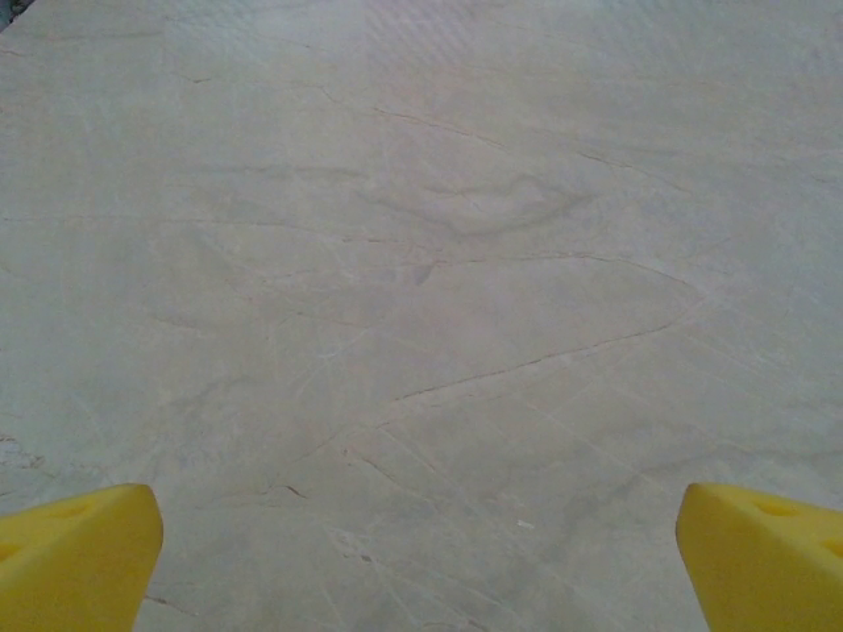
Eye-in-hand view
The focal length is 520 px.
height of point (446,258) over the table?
Its height is 0 mm.
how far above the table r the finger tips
I'd estimate 51 mm.
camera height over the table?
It's 146 mm up.
